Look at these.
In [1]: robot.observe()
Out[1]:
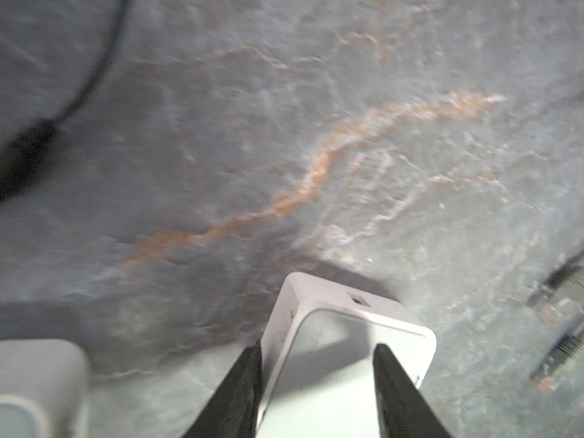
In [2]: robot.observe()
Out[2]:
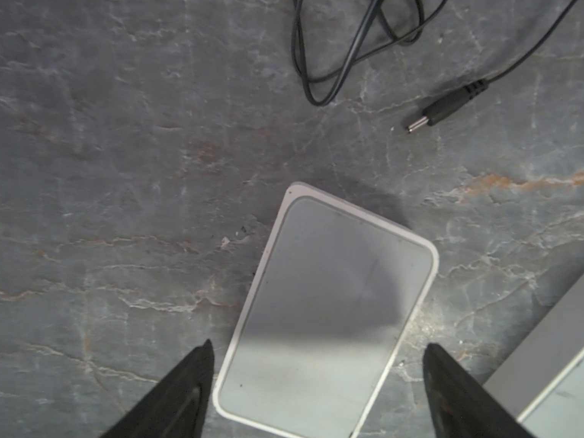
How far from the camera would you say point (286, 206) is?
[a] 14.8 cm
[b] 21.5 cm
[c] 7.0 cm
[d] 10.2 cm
[d]
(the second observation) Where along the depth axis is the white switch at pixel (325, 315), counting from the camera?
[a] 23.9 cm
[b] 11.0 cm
[b]
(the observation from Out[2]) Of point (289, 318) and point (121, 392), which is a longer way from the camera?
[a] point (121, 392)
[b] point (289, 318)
[a]
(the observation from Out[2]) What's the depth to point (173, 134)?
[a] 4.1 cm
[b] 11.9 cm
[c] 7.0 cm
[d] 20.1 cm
[b]
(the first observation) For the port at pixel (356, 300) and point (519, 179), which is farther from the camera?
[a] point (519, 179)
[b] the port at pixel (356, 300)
[a]
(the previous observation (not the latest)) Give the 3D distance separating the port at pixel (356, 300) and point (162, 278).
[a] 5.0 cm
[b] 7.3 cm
[b]
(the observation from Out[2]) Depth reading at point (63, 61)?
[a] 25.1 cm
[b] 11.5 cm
[b]
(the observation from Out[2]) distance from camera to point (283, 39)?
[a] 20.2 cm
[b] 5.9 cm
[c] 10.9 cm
[c]
